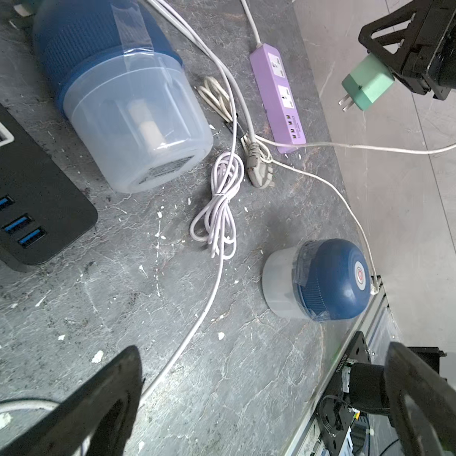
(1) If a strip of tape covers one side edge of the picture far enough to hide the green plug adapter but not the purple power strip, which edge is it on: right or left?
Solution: Right.
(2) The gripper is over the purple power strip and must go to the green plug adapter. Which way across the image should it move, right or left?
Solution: Right.
